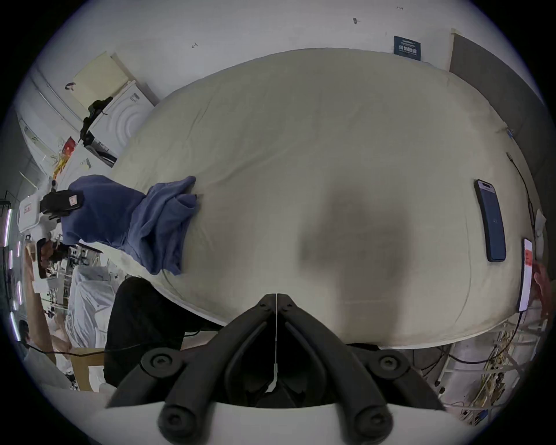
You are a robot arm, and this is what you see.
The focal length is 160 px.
- Camera-wise, point (171, 173) or point (289, 202), which is closer? Tell me briefly.
- Measured from the camera, the closer of point (171, 173) and point (289, 202) is point (289, 202).
- Camera-wise, point (292, 83) or point (314, 271), which is closer? Tell me briefly.
- Measured from the camera, the closer of point (292, 83) and point (314, 271) is point (314, 271).
- Camera-wise, point (364, 318) or point (312, 186), which is closer? Tell me briefly.
- Measured from the camera, the closer of point (364, 318) and point (312, 186) is point (364, 318).
- What's the depth of point (237, 303) in this frame in m? No need to be exact. Tell me briefly.
- The depth of point (237, 303) is 0.20m.
- For the log: distance between point (292, 83) and point (364, 318) in m? No need to be exact. Tell me briefly.
- Taking depth into account, point (292, 83) and point (364, 318) are 0.54m apart.
